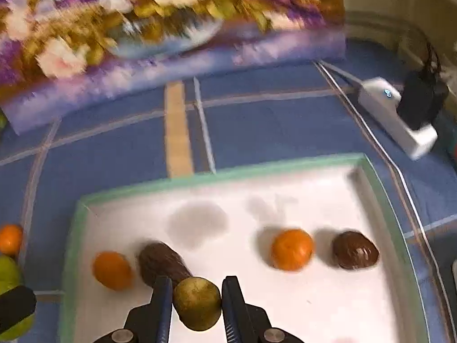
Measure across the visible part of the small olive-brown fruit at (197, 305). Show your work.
True span: about 2.6 cm
Endpoints: (197, 276), (197, 331)
Span in pixels = 331 - 276 = 55 px
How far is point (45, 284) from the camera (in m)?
0.257
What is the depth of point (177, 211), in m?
0.267
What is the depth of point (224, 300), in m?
0.102
